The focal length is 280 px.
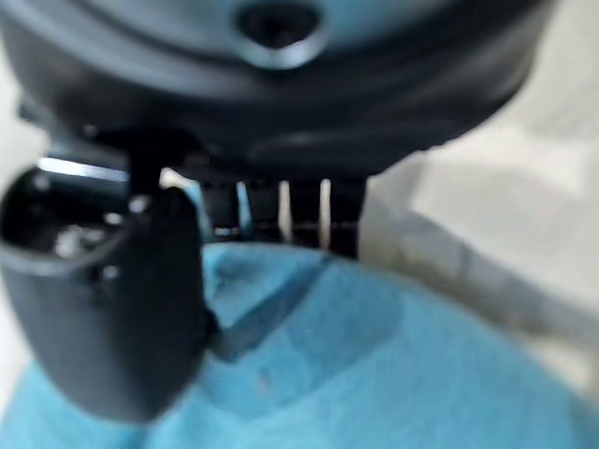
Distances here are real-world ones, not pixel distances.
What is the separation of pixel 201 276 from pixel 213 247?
0.031 m

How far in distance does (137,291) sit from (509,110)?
0.566 feet

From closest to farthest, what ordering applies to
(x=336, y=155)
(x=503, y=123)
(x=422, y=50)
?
(x=422, y=50)
(x=336, y=155)
(x=503, y=123)

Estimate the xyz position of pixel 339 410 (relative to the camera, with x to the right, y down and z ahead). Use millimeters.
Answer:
(12, 54, 87)

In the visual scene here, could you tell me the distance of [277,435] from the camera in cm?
8.7

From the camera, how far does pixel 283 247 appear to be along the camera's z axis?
10.8cm

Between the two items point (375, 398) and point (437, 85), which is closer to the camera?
point (437, 85)

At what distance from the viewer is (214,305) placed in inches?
3.63

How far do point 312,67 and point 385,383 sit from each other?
9.1cm

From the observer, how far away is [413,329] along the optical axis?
9.7 centimetres

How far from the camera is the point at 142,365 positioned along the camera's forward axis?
0.062 metres

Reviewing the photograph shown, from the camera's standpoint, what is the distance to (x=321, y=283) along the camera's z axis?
0.322 feet

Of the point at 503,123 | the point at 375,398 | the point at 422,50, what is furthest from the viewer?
the point at 503,123

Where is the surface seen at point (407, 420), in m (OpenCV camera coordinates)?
(0.033, 0.056, 0.086)

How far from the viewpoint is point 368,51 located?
0.041 meters

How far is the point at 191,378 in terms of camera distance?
0.252 ft

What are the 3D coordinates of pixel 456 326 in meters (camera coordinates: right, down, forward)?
(0.055, 0.033, 0.099)

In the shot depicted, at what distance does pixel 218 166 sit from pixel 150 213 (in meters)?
0.019

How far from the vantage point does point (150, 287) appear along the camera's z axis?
0.059 metres

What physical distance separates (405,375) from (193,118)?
0.094 meters

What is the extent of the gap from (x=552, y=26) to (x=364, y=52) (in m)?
0.153

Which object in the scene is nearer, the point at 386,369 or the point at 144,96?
the point at 144,96

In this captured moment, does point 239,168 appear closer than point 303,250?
Yes
